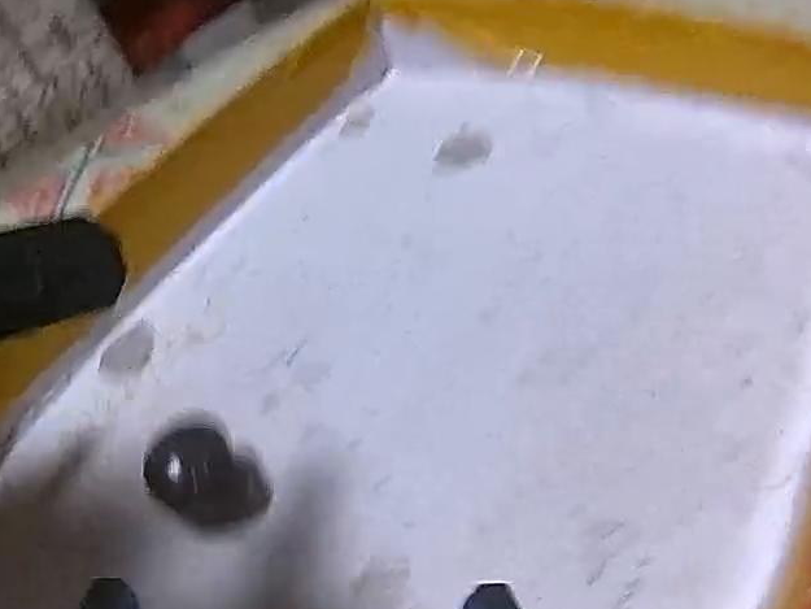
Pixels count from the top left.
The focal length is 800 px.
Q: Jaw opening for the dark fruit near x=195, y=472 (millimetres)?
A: 22 mm
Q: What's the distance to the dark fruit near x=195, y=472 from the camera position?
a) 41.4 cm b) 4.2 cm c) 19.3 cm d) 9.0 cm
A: c)
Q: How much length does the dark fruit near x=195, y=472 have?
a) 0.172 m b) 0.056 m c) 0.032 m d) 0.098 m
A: c)
